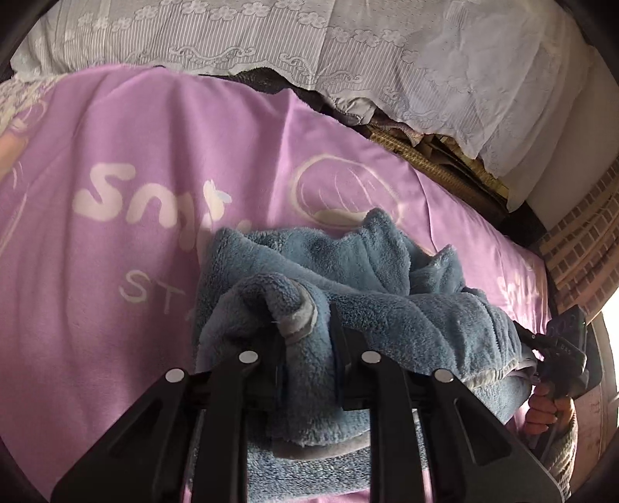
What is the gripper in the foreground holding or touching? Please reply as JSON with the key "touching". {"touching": "fluffy blue-grey fabric item"}
Estimate depth: the spot at 418,155. about 52.2 cm
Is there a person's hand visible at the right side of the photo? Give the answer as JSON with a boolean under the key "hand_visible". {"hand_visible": true}
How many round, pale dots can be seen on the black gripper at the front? Four pale dots
